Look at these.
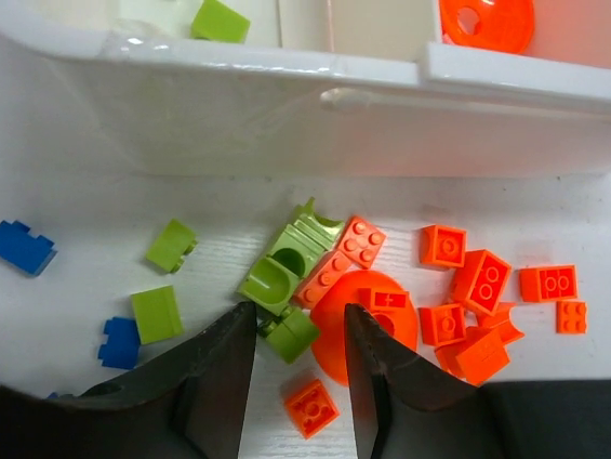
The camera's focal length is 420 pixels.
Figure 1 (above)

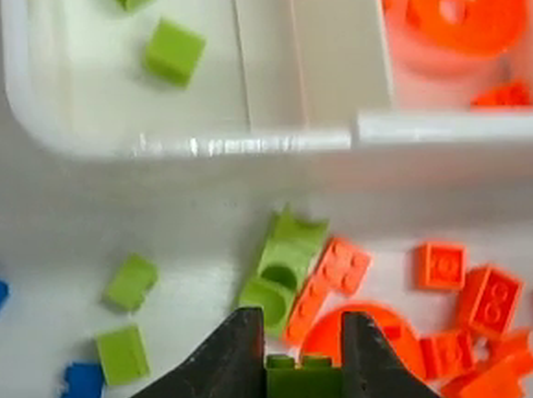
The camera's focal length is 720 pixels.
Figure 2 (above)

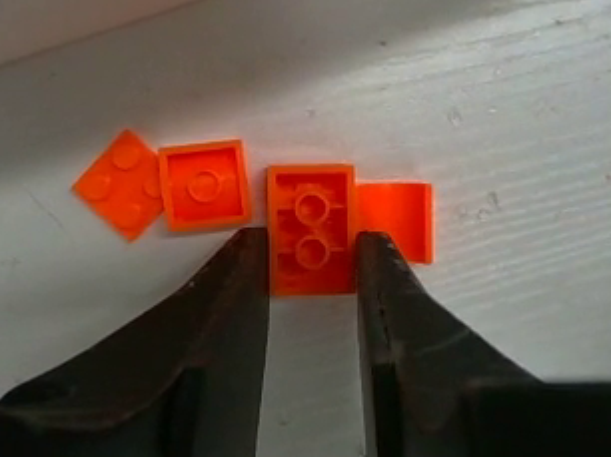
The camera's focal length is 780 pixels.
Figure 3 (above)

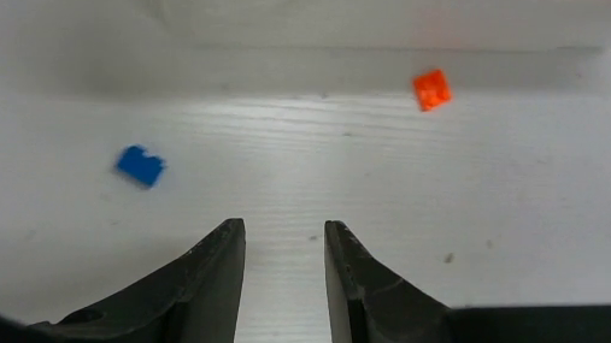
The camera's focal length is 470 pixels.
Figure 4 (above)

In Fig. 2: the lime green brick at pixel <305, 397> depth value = 5 inches
